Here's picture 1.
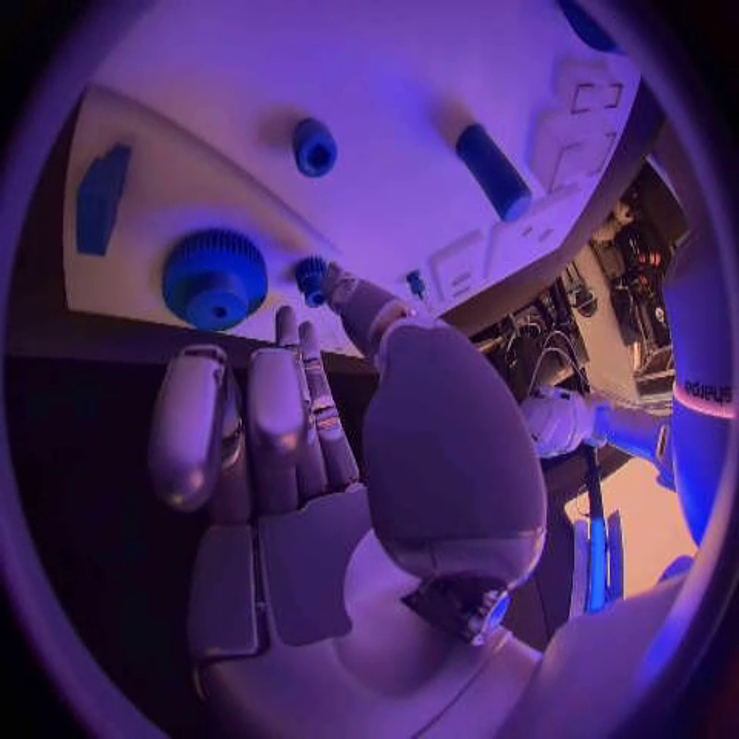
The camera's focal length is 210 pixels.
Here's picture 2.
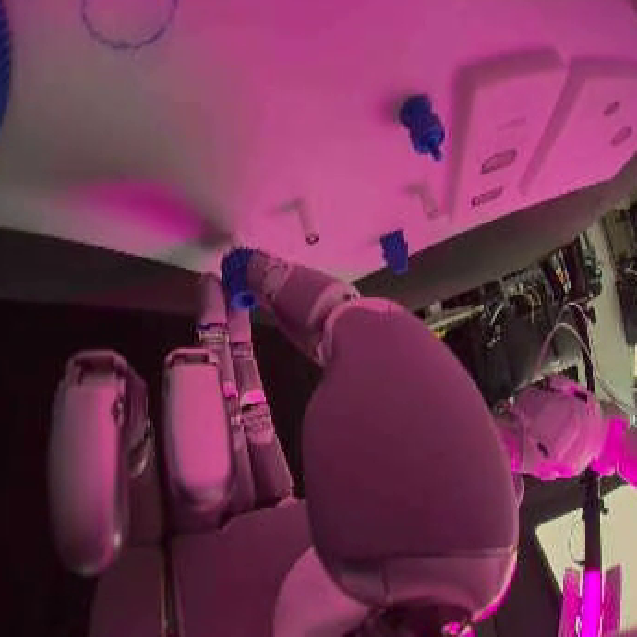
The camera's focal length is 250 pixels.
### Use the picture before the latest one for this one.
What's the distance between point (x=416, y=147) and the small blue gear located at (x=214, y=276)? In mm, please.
106

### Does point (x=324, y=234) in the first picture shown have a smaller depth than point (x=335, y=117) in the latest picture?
no

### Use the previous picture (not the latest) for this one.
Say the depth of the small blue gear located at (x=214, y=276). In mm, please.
82

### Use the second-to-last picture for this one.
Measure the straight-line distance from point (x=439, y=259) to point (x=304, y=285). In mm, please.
120

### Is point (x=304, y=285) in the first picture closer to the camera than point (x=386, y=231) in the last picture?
yes

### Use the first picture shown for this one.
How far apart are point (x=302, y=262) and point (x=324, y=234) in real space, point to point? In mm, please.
23

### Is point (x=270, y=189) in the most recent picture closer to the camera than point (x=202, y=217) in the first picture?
no

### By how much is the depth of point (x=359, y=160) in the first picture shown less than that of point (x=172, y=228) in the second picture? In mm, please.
36

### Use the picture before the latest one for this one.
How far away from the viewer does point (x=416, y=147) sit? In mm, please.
71

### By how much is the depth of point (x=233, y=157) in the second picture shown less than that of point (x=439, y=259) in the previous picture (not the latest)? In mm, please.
80

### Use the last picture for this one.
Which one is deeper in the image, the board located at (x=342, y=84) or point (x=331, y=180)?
point (x=331, y=180)

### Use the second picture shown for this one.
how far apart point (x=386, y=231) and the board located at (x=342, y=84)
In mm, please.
121

